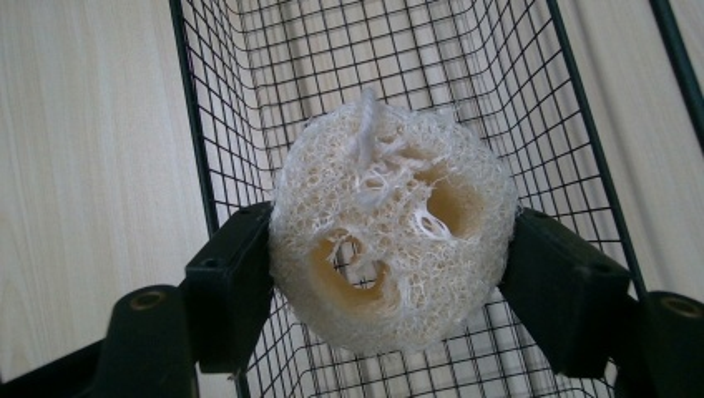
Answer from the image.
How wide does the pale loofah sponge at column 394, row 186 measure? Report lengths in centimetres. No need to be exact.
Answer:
Close to 5 centimetres.
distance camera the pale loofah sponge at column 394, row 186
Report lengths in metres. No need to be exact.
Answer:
The camera is 0.07 metres from the pale loofah sponge at column 394, row 186.
